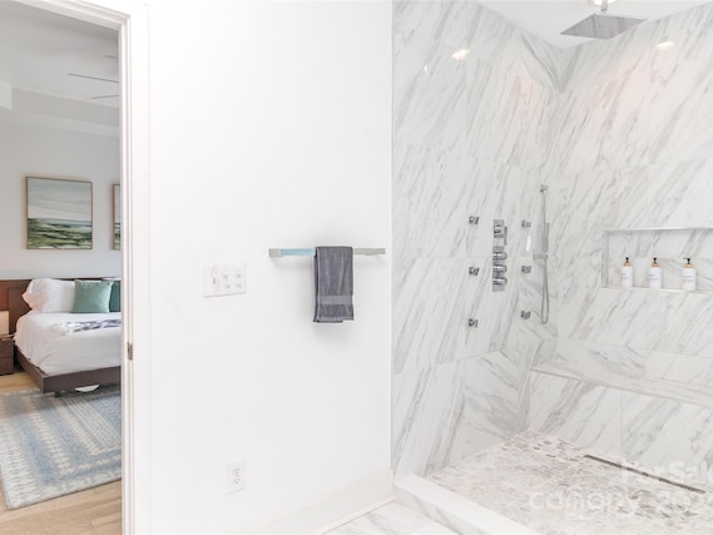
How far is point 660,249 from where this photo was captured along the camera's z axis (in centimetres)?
311

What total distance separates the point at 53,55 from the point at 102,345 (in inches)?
92.0

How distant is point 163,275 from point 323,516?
1.31 m

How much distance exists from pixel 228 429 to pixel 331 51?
65.8 inches

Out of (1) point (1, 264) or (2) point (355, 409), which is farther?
(1) point (1, 264)

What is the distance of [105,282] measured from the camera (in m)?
5.36

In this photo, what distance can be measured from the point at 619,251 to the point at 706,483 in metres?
1.48

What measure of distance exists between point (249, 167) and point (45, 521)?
1940mm

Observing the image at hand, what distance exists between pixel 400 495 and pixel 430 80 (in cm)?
217

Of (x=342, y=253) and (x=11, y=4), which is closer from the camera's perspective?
(x=342, y=253)

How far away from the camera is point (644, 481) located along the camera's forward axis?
2.55 meters

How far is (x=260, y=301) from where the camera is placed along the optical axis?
192cm

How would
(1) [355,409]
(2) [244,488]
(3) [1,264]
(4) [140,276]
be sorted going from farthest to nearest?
1. (3) [1,264]
2. (1) [355,409]
3. (2) [244,488]
4. (4) [140,276]

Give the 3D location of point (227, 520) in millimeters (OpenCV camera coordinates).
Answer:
(-505, 990, 1841)

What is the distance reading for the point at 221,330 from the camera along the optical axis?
1801 millimetres

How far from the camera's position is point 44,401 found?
396 centimetres

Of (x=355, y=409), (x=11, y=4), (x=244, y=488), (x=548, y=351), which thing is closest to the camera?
(x=244, y=488)

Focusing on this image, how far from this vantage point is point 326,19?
211 cm

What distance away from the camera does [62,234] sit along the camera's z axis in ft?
18.2

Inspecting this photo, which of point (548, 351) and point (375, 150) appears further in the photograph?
point (548, 351)

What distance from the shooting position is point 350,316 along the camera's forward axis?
81.0 inches

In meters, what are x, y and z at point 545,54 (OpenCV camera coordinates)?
(1.34, -1.50, 3.36)

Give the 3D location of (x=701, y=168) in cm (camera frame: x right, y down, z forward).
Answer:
(207, -60, 287)
